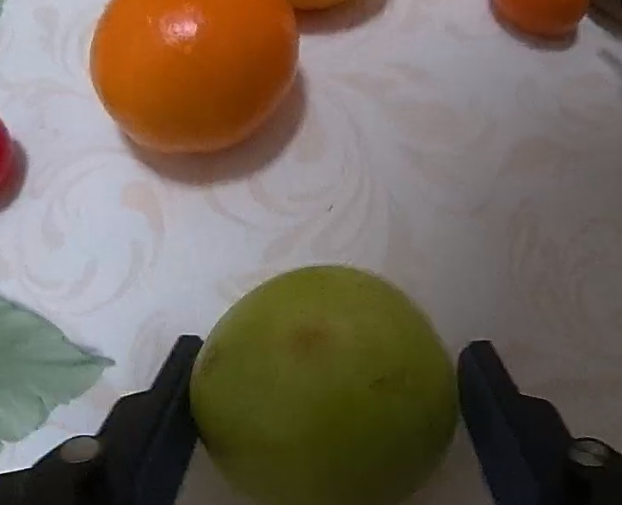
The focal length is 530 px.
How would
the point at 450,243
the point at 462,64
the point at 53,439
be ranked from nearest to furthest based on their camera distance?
the point at 53,439
the point at 450,243
the point at 462,64

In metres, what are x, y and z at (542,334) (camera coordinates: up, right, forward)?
(-0.023, 0.062, 0.132)

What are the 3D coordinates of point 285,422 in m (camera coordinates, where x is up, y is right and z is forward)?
(-0.028, -0.004, 0.084)

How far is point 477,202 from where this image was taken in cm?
14.5

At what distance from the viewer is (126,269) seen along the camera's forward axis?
137mm

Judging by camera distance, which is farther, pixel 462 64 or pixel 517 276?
pixel 462 64

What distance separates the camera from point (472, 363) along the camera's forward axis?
0.342 ft

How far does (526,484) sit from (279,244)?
0.088 metres

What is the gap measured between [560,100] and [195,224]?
0.408 ft

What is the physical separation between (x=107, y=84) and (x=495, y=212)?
11.0 centimetres

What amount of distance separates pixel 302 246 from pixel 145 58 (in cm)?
6.2

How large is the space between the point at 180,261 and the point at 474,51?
0.386ft

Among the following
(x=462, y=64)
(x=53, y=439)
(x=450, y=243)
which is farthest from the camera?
(x=462, y=64)

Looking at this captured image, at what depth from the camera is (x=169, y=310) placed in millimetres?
133

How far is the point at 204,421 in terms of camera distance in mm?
95

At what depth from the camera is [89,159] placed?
0.148 meters

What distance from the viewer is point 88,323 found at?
0.431ft

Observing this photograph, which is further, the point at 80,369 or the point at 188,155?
the point at 188,155

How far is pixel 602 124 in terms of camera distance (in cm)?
15.6

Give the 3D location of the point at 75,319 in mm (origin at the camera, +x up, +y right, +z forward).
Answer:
(-19, -63, 131)

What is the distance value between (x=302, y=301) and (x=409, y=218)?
0.200 feet

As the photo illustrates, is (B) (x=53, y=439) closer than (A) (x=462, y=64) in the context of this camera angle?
Yes

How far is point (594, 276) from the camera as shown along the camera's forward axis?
138 mm
